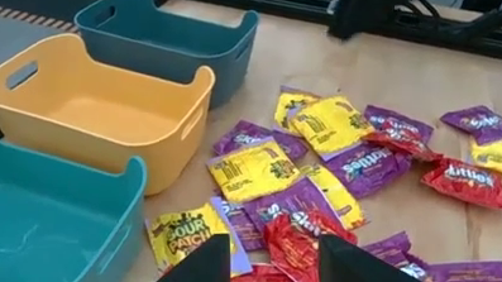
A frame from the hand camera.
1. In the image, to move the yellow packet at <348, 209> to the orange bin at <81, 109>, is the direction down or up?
up
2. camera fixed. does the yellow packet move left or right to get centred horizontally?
left
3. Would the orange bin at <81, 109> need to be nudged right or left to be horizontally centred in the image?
right
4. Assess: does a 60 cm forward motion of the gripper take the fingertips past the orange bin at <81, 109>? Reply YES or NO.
YES
